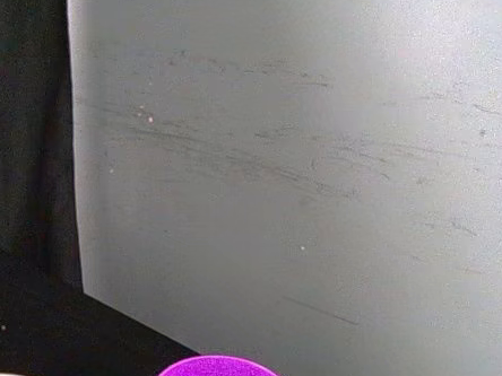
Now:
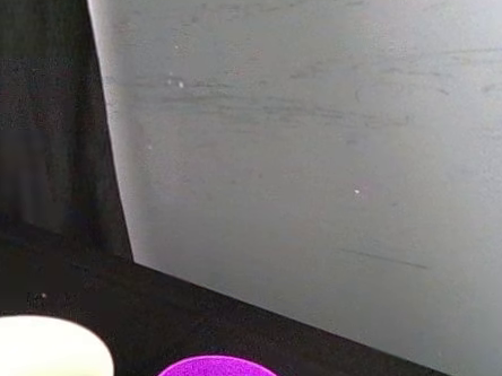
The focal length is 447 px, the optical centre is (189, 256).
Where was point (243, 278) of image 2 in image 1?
[188, 309]
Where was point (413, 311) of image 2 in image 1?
[338, 360]
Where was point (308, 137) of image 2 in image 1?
[264, 191]
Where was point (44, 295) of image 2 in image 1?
[4, 327]
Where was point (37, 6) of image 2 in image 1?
[16, 18]
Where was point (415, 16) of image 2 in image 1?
[370, 107]
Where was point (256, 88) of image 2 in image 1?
[222, 138]
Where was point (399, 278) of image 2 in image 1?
[330, 330]
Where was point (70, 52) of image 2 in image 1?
[44, 69]
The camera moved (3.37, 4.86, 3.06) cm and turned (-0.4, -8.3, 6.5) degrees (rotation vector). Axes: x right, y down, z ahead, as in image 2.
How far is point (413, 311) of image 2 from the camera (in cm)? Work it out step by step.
Match in image 1: (338, 360)
Lens distortion: small
With the camera's turn undone = (338, 360) rotated by (0.4, 8.3, -6.5) degrees = (425, 341)
Disparity in y = 341 - 311 = 30 px
Pixels from centre = 341 - 256 = 85 px
Depth = (focal length * move down - pixels from centre * move ahead) / disparity = (447 * 4.86 - 85 * 3.06) / 30 = (2172.42 - 260.1) / 30 = 1912.32 / 30 = 63.7 cm
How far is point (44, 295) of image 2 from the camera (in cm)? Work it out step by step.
Match in image 1: (4, 327)
Lens distortion: small
With the camera's turn undone = (4, 327) rotated by (0.4, 8.3, -6.5) degrees = (85, 337)
Disparity in y = 337 - 295 = 42 px
Pixels from centre = 337 - 256 = 81 px
Depth = (focal length * move down - pixels from centre * move ahead) / disparity = (447 * 4.86 - 81 * 3.06) / 42 = (2172.42 - 247.86) / 42 = 1924.56 / 42 = 45.8 cm
